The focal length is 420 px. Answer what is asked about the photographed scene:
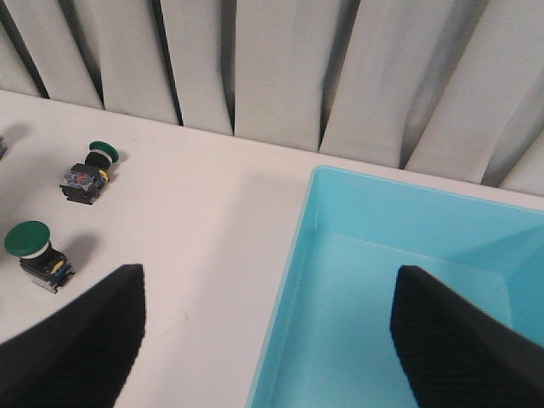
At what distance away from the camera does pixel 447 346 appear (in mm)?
87

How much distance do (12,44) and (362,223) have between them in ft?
1.75

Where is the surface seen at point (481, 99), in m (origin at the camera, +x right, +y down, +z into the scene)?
(0.226, -0.101, 0.450)

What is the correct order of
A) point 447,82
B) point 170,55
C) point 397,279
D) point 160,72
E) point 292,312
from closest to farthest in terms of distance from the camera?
point 397,279
point 292,312
point 447,82
point 170,55
point 160,72

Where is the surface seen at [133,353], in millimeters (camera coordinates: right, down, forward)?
(-34, 40, 106)

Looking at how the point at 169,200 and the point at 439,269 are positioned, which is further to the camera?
the point at 169,200

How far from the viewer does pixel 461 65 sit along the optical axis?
0.43m

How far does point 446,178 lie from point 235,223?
290 mm

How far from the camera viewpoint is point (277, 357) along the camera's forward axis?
38.3 cm

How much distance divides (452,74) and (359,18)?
0.399 ft

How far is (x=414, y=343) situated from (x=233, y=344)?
0.33m

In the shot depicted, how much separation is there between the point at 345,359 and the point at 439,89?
12.48 inches

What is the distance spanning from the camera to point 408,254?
18.87 inches

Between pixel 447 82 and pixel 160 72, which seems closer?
pixel 447 82

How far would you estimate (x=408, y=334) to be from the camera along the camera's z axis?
10.5cm

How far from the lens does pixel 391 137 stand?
0.54 meters

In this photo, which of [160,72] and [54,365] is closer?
[54,365]

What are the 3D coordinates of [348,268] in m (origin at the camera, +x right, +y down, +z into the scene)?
(0.088, 0.082, 0.463)

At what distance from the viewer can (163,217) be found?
0.51 metres

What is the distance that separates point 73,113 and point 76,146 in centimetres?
7.3

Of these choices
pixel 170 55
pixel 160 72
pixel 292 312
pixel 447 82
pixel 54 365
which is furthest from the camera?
pixel 160 72

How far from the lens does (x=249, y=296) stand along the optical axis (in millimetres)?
444

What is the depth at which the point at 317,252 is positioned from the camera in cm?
47.6
